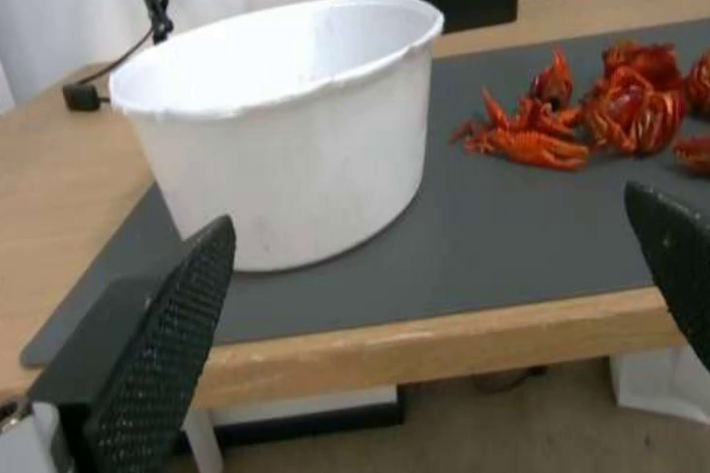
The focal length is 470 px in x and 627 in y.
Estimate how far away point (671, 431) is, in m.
1.13
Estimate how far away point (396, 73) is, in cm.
28.9
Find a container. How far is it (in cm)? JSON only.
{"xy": [280, 119], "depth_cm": 26.7}
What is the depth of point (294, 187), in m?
0.28
